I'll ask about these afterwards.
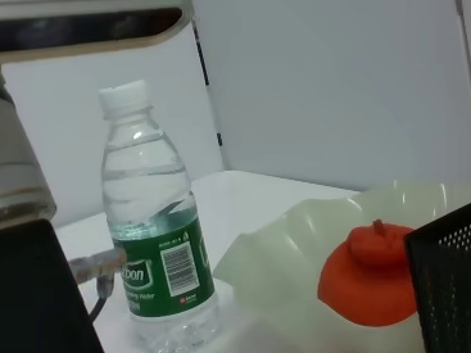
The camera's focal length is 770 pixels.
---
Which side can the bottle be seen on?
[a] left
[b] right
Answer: [a] left
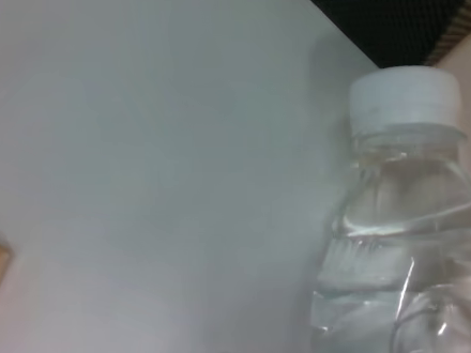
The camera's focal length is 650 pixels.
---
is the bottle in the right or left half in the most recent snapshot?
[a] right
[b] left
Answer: [a] right
